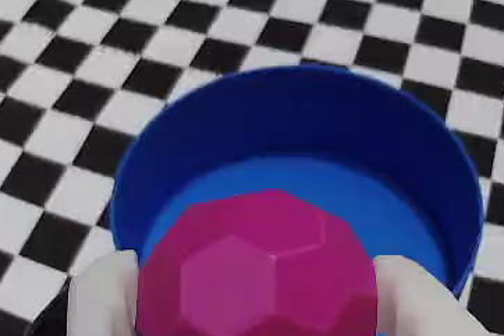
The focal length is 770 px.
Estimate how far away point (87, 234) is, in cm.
23.8
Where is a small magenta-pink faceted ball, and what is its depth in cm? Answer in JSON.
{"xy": [259, 301], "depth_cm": 10.3}
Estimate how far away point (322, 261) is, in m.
0.108
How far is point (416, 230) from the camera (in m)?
0.243
